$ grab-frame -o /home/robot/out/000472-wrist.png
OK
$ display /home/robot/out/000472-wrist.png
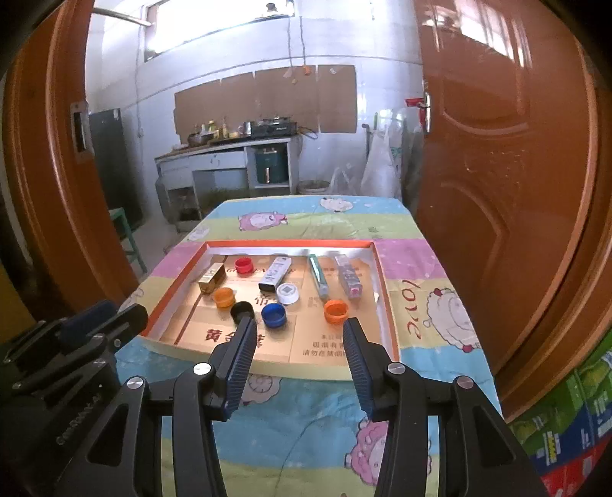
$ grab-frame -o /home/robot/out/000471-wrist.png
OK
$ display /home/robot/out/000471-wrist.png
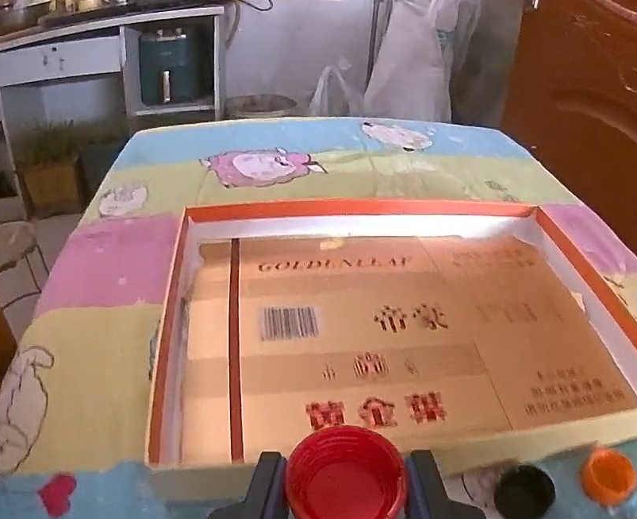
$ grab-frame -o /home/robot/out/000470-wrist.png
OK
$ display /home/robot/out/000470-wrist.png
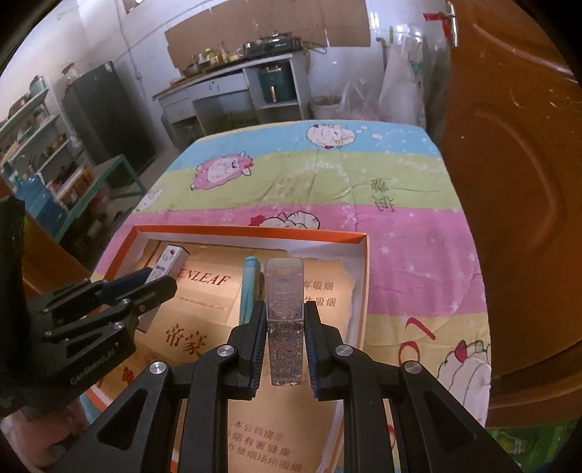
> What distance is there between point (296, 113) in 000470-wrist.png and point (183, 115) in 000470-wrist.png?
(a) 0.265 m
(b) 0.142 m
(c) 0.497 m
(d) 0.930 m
d
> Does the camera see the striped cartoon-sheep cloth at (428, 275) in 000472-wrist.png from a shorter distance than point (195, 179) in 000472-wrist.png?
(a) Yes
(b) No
a
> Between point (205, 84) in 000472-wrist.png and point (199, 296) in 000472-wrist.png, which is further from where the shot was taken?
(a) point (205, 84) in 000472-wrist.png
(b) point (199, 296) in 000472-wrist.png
a
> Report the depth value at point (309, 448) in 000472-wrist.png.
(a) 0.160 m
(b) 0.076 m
a
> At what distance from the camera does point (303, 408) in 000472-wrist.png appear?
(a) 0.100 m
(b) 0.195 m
b
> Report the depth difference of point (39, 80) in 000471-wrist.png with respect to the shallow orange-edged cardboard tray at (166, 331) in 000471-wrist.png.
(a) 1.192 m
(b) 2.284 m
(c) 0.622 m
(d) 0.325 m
a
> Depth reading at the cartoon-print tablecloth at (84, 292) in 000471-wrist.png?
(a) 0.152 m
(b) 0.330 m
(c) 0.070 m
b
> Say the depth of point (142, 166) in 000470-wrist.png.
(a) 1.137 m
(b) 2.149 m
b
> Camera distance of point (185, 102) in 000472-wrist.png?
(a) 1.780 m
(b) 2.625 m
a
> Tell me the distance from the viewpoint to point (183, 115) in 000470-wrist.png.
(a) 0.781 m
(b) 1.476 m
b
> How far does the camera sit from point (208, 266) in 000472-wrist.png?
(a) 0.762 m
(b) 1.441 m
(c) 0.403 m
c
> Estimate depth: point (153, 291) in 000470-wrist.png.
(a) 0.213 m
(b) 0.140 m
b
